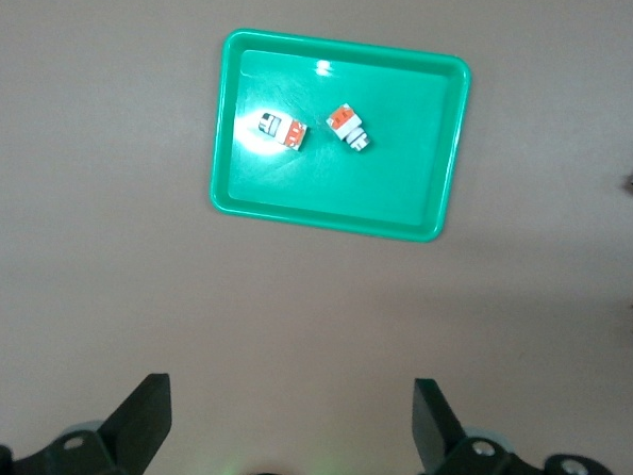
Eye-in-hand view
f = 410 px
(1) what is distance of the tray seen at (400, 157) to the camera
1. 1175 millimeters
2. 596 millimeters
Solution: 2
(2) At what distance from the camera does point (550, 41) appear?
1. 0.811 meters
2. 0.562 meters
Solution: 2
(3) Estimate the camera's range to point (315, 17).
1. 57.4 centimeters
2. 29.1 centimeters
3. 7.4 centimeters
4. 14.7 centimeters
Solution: 1
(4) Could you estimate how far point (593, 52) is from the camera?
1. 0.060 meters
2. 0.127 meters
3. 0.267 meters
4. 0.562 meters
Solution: 4
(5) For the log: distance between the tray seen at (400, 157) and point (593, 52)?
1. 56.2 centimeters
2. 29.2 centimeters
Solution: 2
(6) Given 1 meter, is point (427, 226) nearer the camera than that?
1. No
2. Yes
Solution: 2
